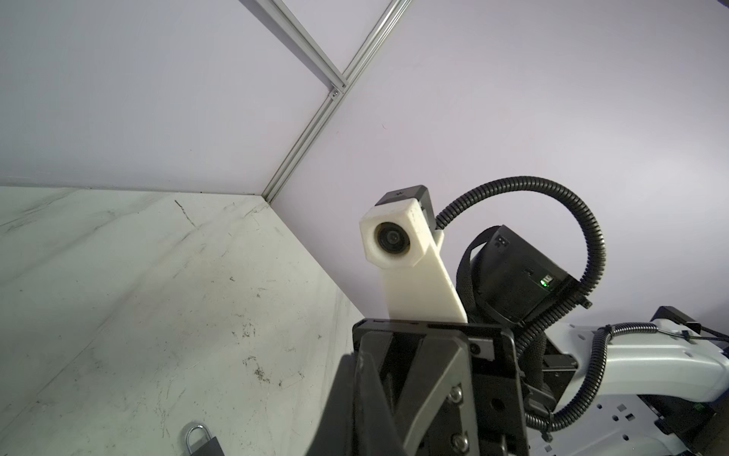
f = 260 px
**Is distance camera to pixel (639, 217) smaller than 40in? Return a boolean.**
true

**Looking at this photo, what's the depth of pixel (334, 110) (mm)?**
Approximately 741mm.

